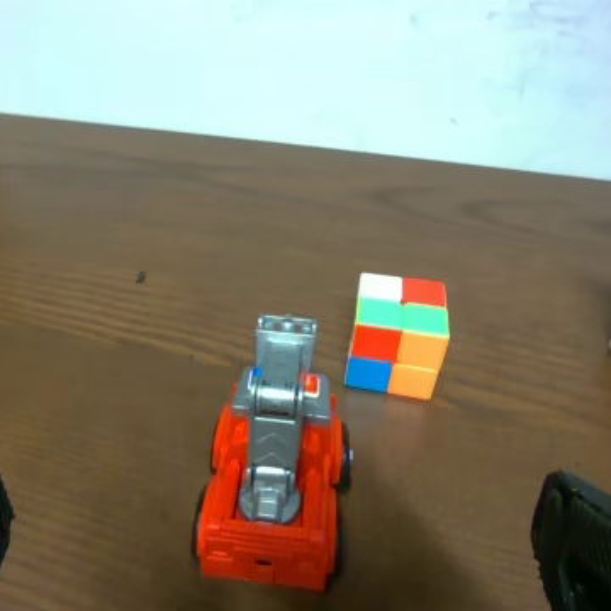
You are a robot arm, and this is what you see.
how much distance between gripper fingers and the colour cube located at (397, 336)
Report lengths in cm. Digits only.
21.2

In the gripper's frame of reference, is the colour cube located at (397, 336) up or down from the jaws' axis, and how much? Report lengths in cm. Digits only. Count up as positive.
-7.1

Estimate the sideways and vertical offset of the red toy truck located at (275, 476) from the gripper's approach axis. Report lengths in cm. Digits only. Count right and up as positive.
0.6, -7.9

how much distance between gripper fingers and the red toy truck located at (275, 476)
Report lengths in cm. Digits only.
12.0

